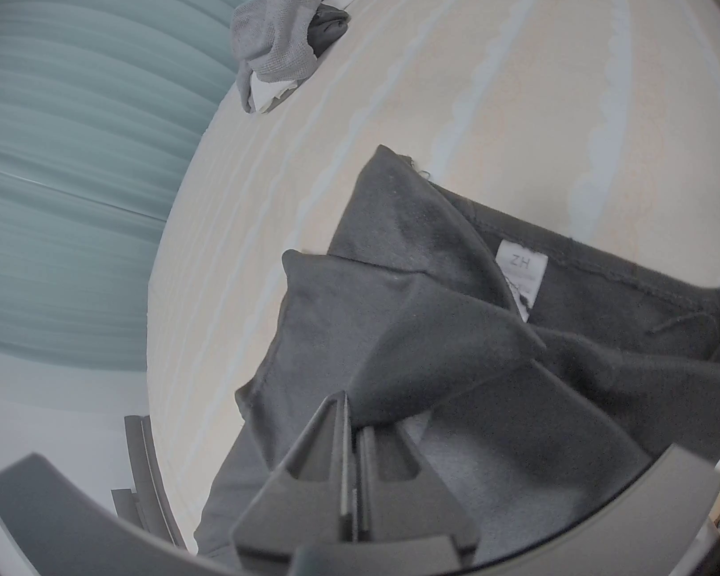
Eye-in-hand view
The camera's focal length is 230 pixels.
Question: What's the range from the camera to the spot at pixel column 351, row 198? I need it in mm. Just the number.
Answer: 129

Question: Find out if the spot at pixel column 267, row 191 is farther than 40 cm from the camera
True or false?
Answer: False

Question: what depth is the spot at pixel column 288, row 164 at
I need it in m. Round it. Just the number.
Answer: 0.20

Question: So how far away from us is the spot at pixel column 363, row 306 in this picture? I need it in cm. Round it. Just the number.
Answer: 11

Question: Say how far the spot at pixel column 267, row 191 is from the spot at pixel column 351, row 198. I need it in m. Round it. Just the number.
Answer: 0.14

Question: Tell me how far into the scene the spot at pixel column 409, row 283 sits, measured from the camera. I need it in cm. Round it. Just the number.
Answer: 10

